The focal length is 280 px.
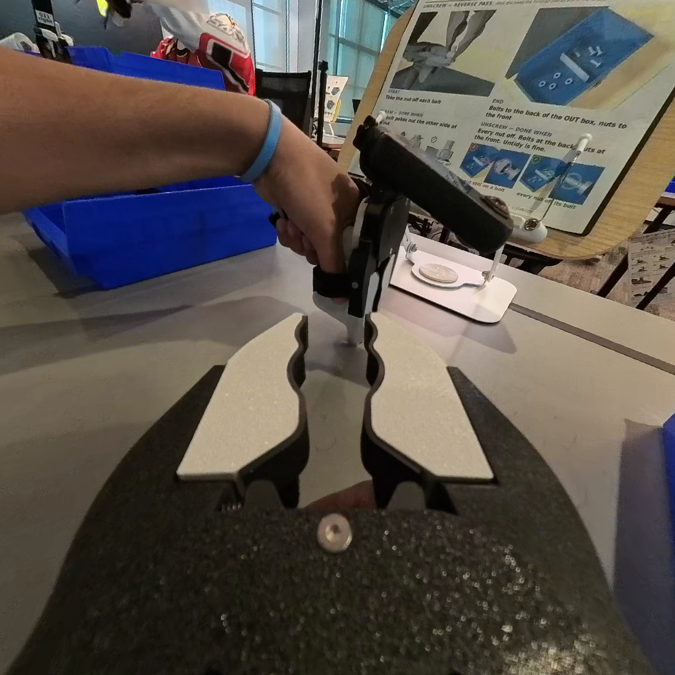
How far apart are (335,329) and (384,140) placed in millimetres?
188

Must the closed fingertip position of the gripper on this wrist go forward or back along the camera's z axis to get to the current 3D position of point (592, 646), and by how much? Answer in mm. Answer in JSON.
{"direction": "back", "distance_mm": 105}

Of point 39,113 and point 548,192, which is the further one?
point 548,192

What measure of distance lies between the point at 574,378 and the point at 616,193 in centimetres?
18.2

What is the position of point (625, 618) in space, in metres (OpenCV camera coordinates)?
(0.155, 0.151, 0.152)

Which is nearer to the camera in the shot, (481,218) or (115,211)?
(481,218)

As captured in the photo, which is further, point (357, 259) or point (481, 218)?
point (357, 259)

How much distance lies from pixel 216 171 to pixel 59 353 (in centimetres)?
21.6

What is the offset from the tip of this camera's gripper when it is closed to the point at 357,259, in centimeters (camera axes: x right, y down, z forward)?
(1.6, -5.1, 7.6)

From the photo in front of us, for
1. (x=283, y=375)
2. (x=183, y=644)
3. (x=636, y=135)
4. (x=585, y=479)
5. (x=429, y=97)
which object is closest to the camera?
(x=183, y=644)

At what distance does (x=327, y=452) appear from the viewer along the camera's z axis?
209 millimetres

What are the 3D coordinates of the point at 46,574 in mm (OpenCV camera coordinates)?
(-146, 119, 142)

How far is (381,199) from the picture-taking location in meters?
0.21

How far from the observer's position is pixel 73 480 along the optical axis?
0.579ft

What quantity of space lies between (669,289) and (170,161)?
2.49 meters

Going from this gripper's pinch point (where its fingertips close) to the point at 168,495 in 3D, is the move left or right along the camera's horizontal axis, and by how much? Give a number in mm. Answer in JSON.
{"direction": "left", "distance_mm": 34}

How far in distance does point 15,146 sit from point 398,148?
231mm

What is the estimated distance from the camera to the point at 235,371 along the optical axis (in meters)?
0.09

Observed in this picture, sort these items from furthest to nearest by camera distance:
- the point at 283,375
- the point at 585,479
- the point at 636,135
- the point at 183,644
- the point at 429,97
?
the point at 429,97
the point at 636,135
the point at 585,479
the point at 283,375
the point at 183,644

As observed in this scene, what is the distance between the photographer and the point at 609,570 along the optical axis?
17.0 centimetres

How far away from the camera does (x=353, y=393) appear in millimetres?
256

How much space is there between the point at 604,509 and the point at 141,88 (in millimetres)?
415

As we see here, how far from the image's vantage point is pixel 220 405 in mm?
79

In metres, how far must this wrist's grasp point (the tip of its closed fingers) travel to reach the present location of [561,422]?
0.25

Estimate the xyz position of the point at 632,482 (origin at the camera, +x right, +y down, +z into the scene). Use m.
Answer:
(0.225, 0.111, 0.216)

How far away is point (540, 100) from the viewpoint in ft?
0.93

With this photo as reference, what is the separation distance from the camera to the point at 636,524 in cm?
19.2
